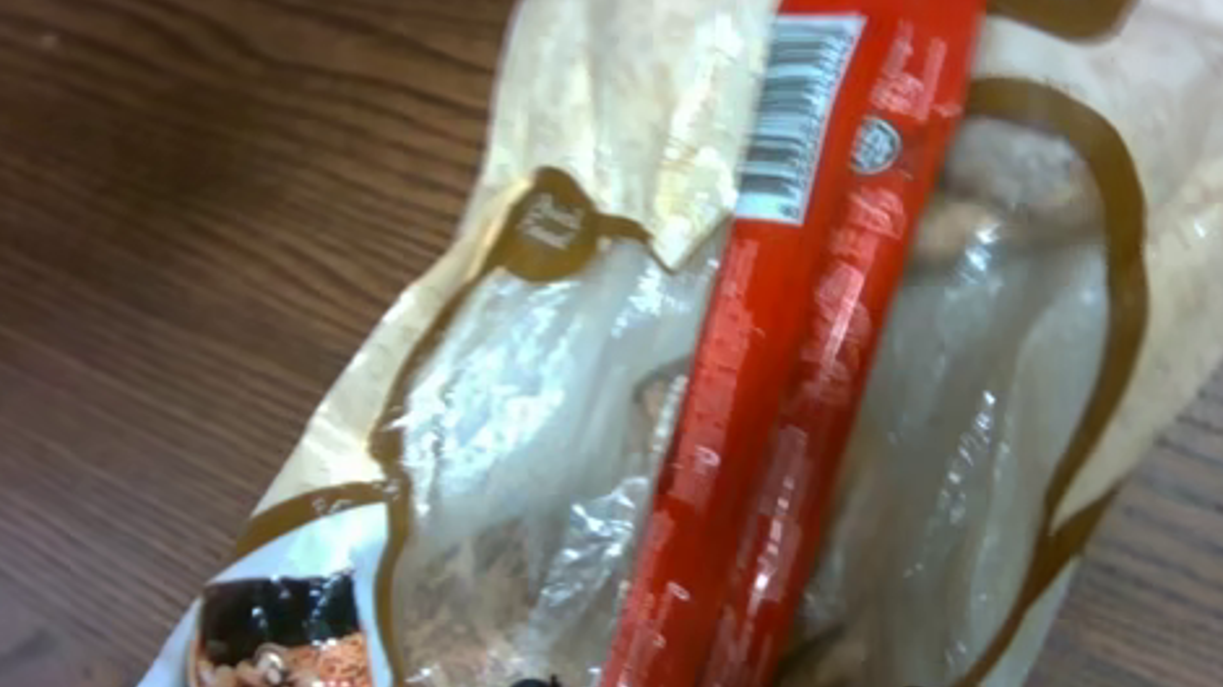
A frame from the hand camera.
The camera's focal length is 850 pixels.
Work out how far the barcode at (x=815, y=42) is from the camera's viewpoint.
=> 4.9 in
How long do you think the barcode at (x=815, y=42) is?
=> 1.3 in
